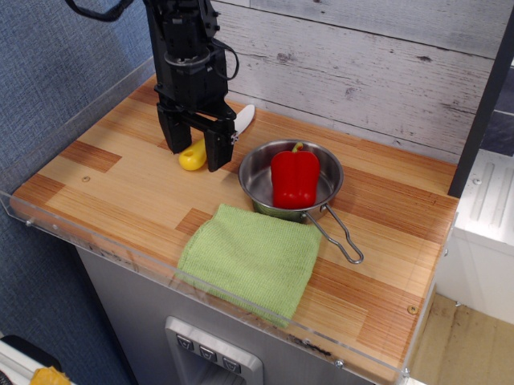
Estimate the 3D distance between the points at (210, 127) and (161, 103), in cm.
7.0
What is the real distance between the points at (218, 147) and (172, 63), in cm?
8.4
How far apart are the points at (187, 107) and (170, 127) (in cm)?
4.7
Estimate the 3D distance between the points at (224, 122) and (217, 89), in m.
0.036
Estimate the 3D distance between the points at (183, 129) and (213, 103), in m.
0.065
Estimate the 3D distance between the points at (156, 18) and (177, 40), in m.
0.024
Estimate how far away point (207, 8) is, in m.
0.409
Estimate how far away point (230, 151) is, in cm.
47.8
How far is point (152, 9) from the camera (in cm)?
40.0
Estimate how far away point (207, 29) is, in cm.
41.0
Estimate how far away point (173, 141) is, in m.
0.498
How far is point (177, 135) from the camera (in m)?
0.498
